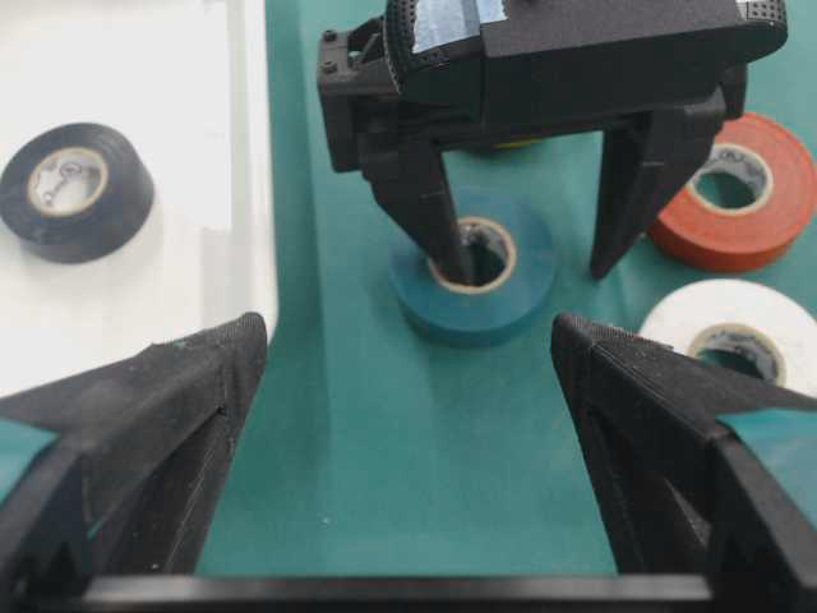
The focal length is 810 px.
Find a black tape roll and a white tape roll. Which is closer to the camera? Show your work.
Black tape roll: at (72, 220), depth: about 36.1 cm
White tape roll: at (744, 318), depth: about 31.9 cm
Depths: 31.9 < 36.1
Answer: white tape roll
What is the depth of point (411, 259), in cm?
34.5
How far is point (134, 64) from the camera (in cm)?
42.9
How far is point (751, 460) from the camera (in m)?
0.09
